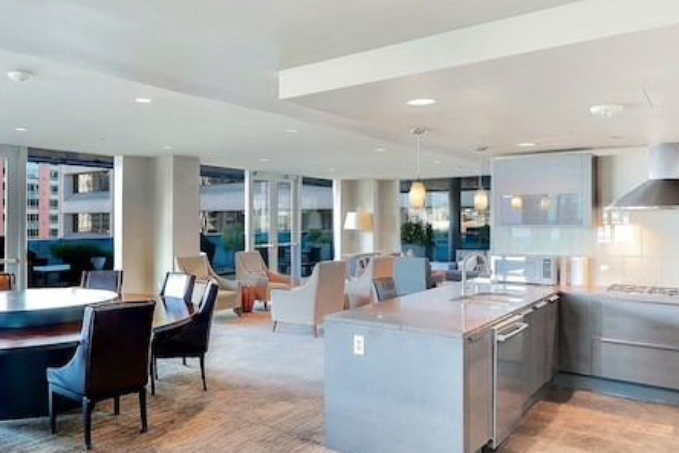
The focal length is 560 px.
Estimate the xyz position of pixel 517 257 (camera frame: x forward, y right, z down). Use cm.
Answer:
(568, 173, 30)

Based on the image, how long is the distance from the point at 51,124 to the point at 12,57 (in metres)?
2.51

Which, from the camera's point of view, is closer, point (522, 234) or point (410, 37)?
point (410, 37)

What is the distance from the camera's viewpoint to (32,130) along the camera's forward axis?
5.87 metres

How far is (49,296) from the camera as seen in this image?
4.54 m

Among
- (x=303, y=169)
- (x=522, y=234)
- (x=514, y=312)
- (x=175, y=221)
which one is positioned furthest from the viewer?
(x=303, y=169)

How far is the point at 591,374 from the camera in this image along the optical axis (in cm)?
494

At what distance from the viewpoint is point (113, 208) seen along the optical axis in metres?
8.60

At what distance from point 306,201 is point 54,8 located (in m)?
10.9

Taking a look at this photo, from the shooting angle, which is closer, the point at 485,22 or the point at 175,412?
the point at 485,22

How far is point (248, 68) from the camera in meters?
3.13

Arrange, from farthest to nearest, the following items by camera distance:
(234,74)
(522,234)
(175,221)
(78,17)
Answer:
1. (175,221)
2. (522,234)
3. (234,74)
4. (78,17)

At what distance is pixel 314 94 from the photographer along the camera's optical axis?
10.2 ft

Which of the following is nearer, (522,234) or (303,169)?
(522,234)

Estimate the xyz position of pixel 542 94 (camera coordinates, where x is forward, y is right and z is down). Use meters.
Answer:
(3.25, 1.13, -0.75)

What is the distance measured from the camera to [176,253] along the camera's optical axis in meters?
8.54

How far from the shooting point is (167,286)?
5.63 metres

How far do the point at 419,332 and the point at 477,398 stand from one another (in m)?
0.50

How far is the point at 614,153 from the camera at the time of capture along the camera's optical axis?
548 centimetres

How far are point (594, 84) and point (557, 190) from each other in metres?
2.63

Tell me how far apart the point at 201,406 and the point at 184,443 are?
2.28 feet

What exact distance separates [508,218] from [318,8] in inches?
158

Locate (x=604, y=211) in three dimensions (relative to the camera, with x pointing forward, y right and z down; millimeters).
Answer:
(5535, 2489, -143)
